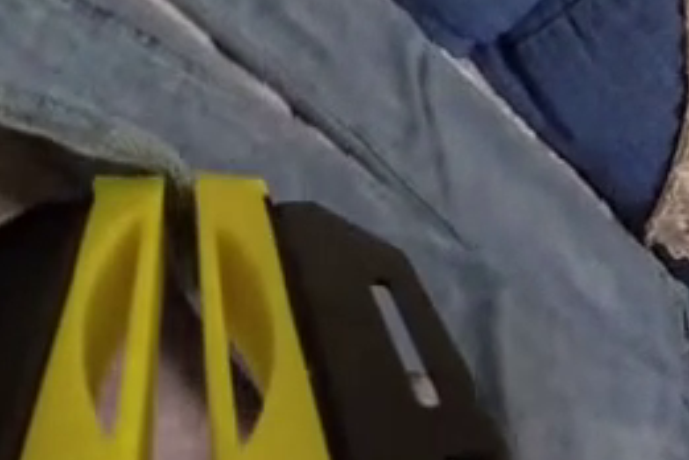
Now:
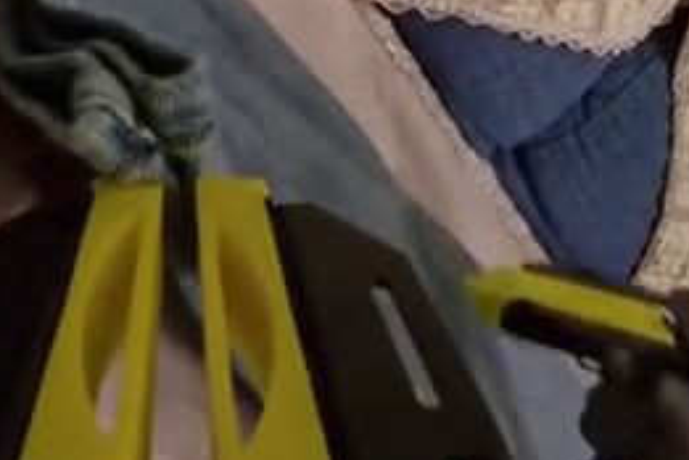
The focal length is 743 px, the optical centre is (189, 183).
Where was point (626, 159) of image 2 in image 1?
[633, 35]
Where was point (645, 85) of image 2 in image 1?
out of view
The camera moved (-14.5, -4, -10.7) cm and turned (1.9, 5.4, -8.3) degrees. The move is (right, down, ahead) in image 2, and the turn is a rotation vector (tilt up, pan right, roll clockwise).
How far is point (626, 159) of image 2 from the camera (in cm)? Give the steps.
Match in image 1: (633, 35)
Lens distortion: too large to triangulate
Depth ≈ 93.3 cm
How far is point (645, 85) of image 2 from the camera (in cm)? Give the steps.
Match in image 1: out of view, so can't triangulate
Depth ≈ 90.0 cm
